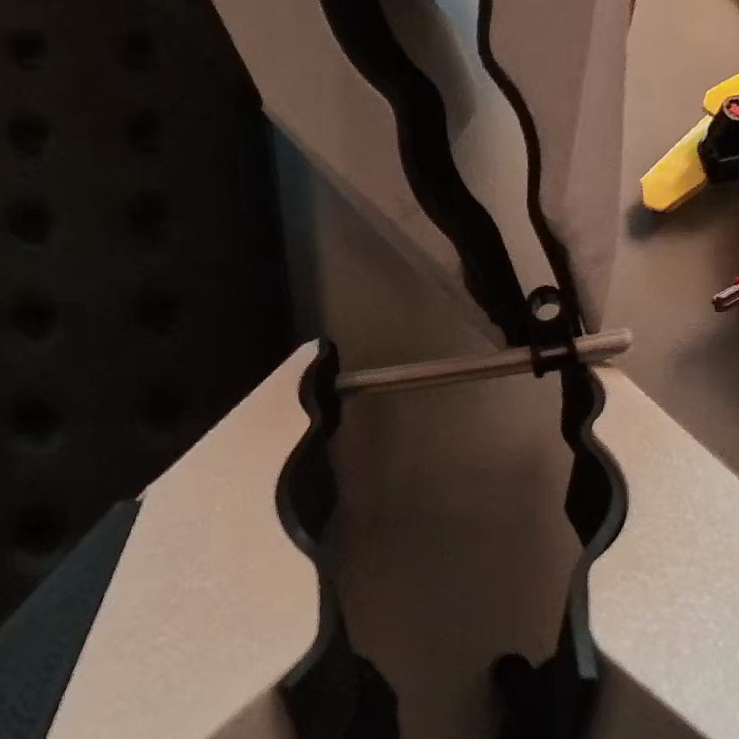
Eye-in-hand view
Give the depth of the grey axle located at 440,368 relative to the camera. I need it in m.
It's about 0.13 m away.

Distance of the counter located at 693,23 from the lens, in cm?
Roughly 21 cm.

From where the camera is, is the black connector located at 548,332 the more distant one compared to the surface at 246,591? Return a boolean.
True

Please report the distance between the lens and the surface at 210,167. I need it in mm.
The surface at 210,167 sits about 167 mm away.

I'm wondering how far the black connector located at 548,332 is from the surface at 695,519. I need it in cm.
roughly 5 cm

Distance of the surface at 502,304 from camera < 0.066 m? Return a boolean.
False

